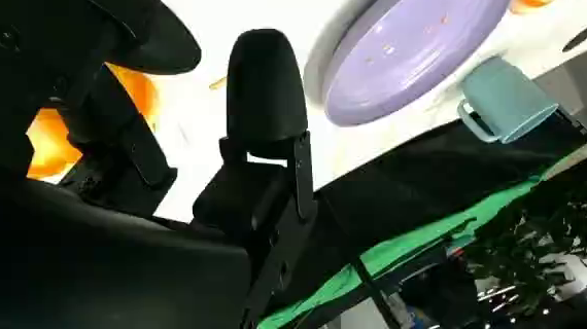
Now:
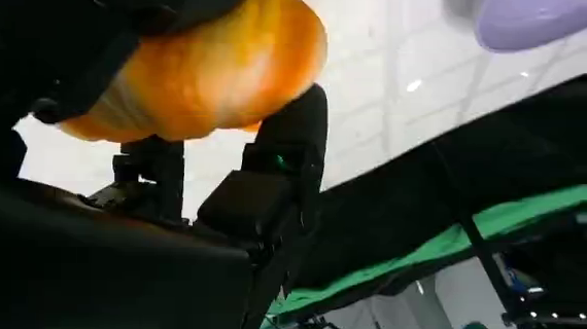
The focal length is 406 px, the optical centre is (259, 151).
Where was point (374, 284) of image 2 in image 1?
out of view
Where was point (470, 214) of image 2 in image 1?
[357, 255]
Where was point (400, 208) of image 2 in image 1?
[299, 255]
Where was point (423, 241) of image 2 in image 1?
[322, 283]
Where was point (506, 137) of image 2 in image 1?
[378, 187]
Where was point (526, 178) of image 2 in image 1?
[396, 220]
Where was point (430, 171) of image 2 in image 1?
[322, 220]
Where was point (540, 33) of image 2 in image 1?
[371, 112]
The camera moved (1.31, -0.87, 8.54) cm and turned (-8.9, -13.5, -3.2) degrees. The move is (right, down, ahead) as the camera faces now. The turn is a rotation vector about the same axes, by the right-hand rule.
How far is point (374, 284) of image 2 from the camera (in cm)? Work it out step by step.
In image 1: out of view, so can't triangulate
Depth: about 96.1 cm
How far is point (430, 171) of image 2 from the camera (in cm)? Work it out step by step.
In image 1: (322, 220)
Lens distortion: small
Without the rotation = (322, 220) rotated by (8.9, 13.5, 3.2) degrees = (421, 165)
Shift in x = 421 - 430 = -9 px, too small to triangulate
Depth: about 80.8 cm
